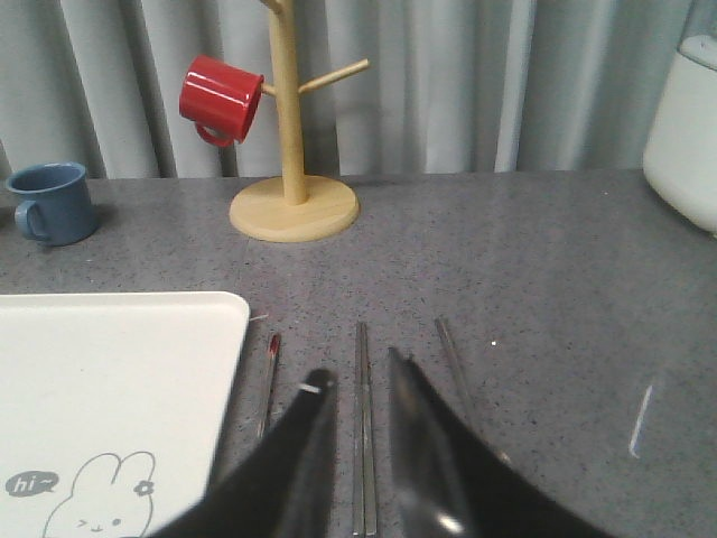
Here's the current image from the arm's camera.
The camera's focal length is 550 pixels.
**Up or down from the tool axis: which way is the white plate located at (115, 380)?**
Down.

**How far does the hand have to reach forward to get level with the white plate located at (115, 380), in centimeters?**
25.7 cm.

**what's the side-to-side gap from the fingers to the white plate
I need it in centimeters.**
Left 18.3 cm.

